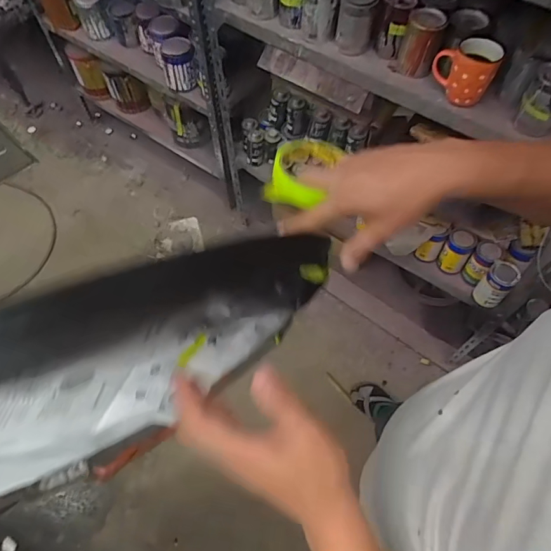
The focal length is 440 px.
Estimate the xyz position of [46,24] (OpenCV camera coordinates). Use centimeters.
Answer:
(-82.5, -90.2, 156.6)

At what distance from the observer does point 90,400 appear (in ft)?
1.765

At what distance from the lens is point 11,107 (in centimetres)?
207.4

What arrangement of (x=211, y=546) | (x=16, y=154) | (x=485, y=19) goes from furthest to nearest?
(x=16, y=154), (x=211, y=546), (x=485, y=19)

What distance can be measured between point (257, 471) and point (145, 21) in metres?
1.511

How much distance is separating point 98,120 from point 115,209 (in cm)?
55.8

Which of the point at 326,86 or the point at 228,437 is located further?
the point at 326,86

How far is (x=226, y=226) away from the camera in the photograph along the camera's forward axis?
1.863m

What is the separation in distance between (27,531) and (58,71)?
1.844 metres

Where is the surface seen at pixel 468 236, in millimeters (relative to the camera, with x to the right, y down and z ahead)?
(513, -104, 1160)

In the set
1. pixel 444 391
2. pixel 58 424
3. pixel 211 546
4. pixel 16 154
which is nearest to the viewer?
pixel 444 391

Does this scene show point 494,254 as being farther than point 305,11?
Yes

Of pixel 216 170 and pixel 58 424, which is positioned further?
pixel 216 170

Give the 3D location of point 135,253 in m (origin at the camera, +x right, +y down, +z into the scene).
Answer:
(-0.566, -0.089, 1.762)

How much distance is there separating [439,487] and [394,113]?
1071 millimetres

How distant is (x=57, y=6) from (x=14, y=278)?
1080 mm

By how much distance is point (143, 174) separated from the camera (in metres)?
1.975

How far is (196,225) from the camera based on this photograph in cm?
183.8

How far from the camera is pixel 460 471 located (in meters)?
0.326

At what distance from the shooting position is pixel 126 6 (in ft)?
4.644

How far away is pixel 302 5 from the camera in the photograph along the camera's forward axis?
91.4cm

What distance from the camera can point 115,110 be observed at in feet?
6.064

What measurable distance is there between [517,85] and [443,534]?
819 millimetres
